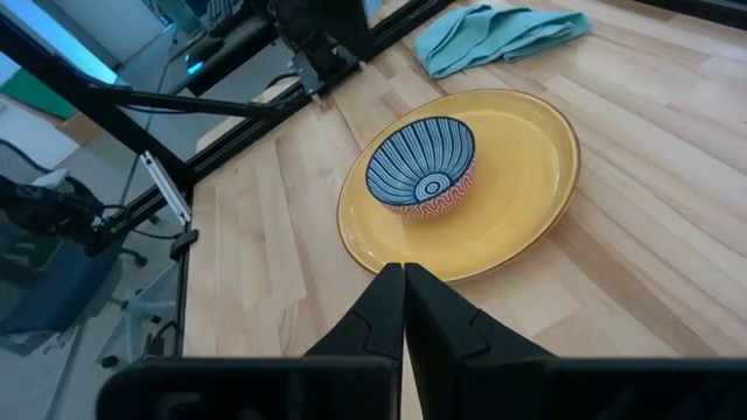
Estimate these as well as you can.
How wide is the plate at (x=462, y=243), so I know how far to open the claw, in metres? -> 0.263 m
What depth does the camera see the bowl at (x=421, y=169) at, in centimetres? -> 42.8 cm
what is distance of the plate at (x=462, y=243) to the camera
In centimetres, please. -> 37.1 cm
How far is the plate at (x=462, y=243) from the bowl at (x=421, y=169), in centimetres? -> 10.2 cm
